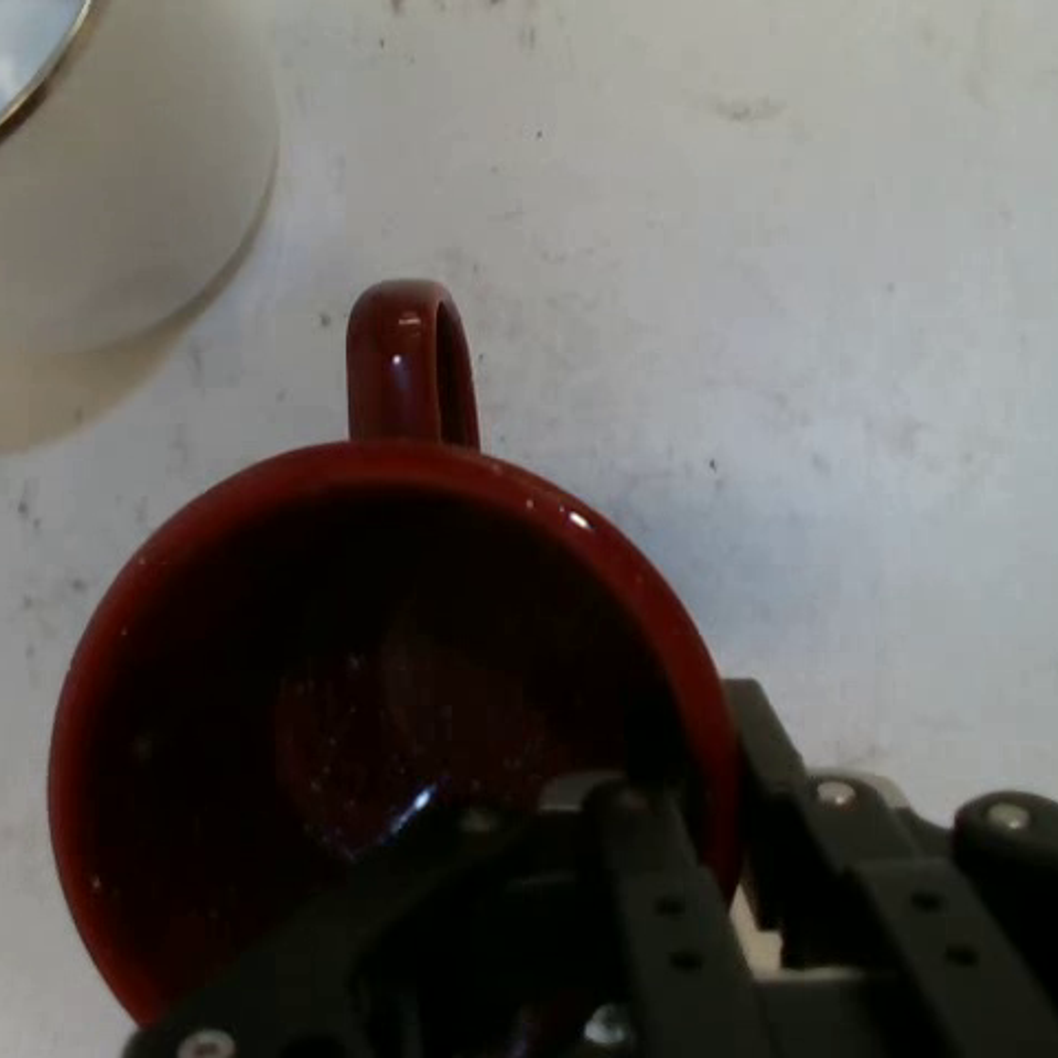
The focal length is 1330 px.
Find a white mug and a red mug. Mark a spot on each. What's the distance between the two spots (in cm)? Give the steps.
White mug: at (42, 170), depth ~ 21.4 cm
Red mug: at (386, 627), depth ~ 22.7 cm
Gap across the image ~ 9.2 cm
Depth gap = 22.7 - 21.4 = 1.3 cm
Distance = sqrt(gap across the image**2 + depth gap**2) = sqrt(9.2**2 + 1.3**2) = 9.3 cm
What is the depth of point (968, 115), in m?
0.276
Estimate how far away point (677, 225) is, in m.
0.282
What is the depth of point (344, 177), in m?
0.294
